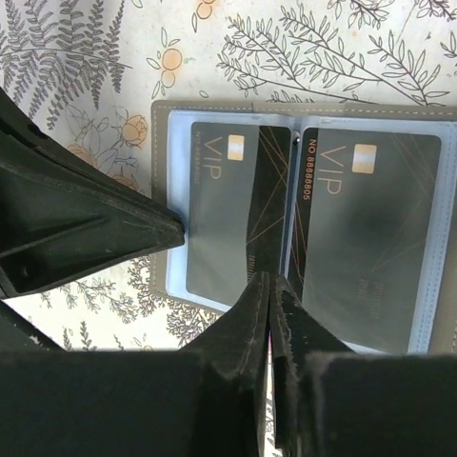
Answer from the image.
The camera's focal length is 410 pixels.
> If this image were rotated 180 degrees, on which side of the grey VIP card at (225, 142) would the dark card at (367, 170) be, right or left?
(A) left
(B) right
A
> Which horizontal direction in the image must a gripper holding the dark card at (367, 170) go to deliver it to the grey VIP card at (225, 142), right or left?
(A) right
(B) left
B
